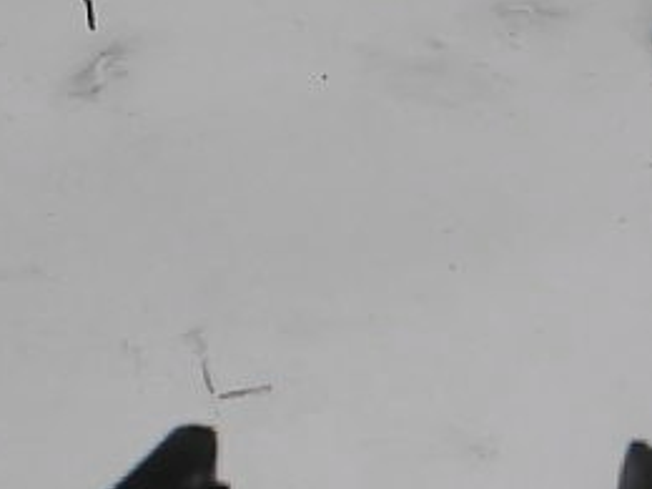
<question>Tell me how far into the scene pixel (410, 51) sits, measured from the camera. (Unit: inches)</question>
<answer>19.2 inches</answer>
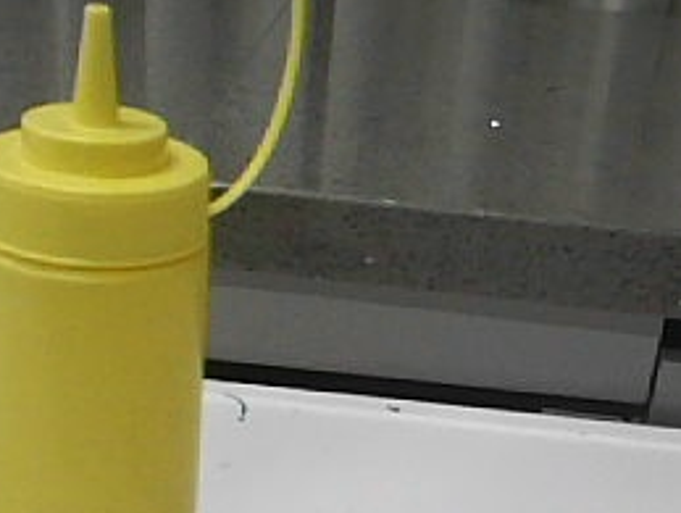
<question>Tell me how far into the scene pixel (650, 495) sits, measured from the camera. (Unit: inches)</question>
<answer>21.0 inches</answer>
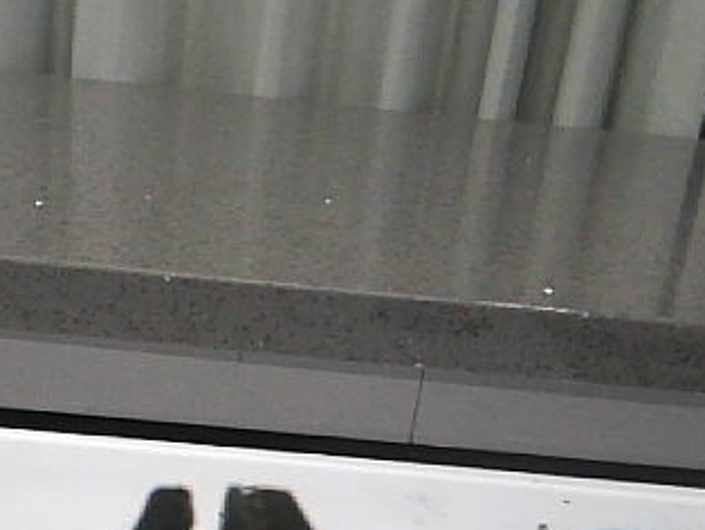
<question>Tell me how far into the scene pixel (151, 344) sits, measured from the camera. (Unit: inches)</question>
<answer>22.7 inches</answer>
